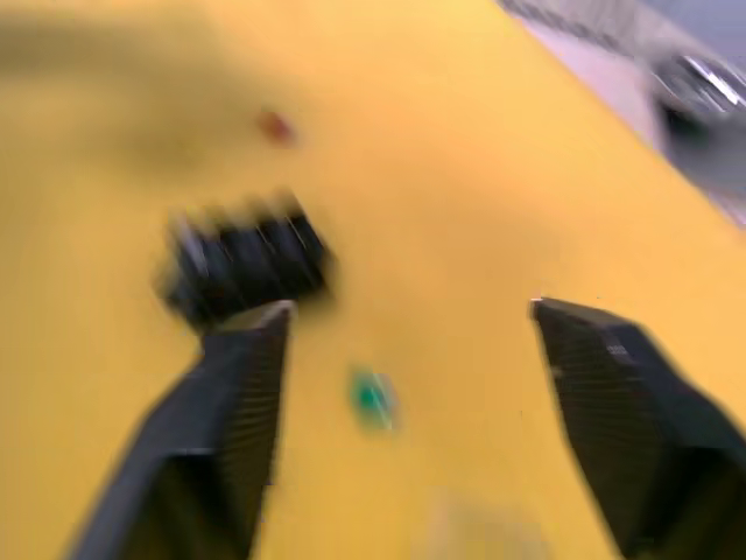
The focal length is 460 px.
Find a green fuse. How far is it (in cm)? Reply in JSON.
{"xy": [371, 391], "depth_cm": 19.5}
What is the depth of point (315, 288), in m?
0.205
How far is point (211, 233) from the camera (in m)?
0.198
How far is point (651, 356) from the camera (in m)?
0.072
